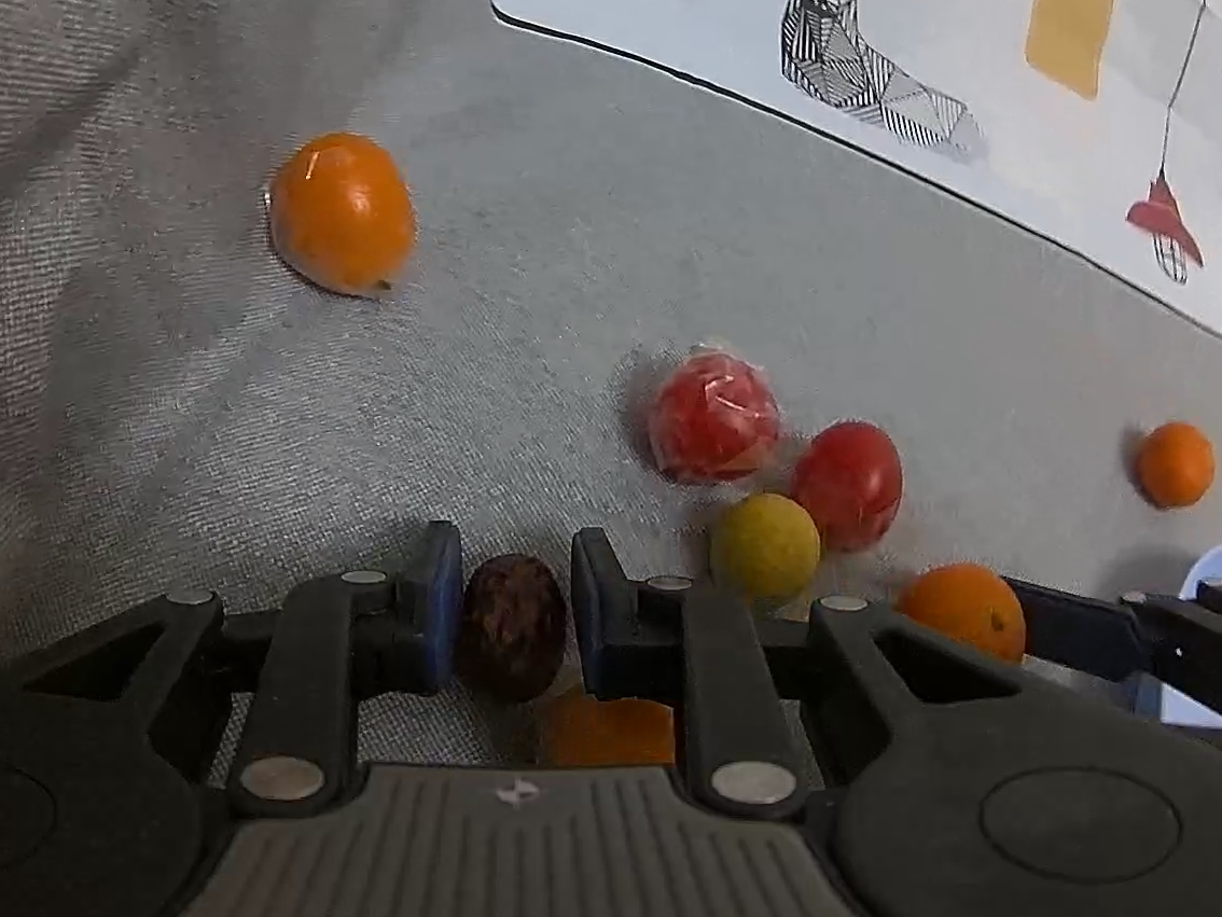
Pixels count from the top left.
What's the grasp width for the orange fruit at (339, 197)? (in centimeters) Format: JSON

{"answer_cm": 4.1}

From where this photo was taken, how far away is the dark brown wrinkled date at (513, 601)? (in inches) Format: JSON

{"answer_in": 5.3}

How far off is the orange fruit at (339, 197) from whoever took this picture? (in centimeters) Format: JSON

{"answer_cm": 19.6}

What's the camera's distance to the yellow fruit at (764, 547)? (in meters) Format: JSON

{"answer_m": 0.174}

